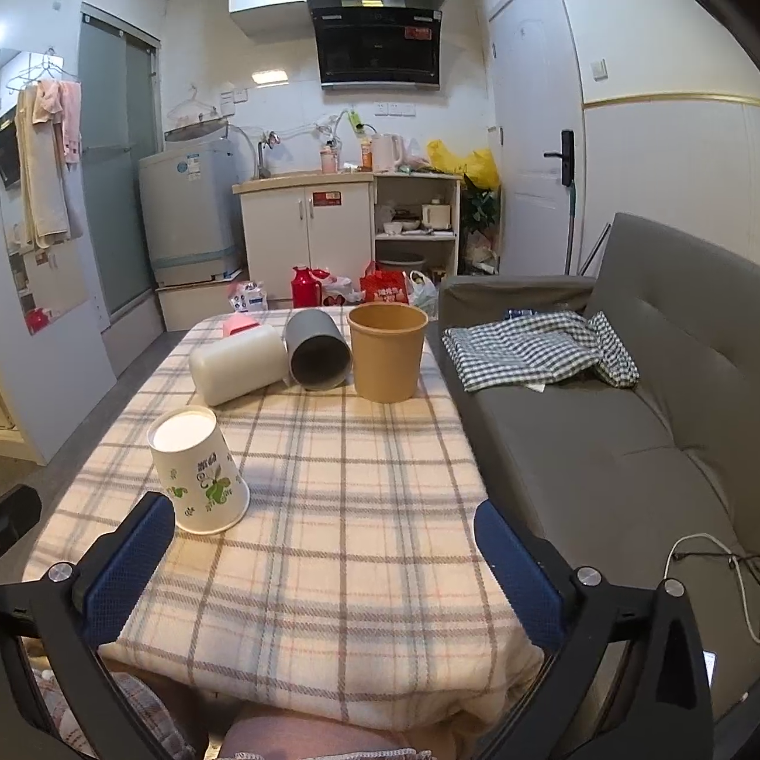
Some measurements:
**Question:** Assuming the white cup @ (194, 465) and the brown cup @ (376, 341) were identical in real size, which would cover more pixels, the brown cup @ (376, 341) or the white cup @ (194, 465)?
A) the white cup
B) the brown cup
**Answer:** A

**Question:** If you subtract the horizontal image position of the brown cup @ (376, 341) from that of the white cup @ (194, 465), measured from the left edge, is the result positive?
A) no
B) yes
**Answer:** A

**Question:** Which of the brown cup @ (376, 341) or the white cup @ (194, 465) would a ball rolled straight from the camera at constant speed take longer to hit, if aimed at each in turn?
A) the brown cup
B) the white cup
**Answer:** A

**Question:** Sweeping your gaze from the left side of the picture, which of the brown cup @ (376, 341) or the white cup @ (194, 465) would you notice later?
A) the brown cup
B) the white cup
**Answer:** A

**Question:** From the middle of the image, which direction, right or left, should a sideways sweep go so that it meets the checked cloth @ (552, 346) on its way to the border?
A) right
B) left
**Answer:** A

